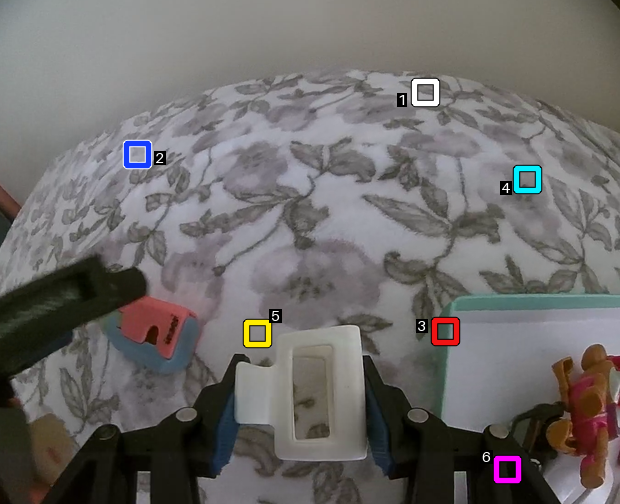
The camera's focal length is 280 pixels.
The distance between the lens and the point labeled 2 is 30.9 cm.
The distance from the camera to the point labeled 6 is 4.5 cm.
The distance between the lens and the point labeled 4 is 16.7 cm.
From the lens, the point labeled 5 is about 15.3 cm away.
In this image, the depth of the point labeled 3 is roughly 10.7 cm.
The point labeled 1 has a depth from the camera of 25.1 cm.
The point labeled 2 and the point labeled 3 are 38.5 cm apart.
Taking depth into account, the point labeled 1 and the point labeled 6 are 31.7 cm apart.
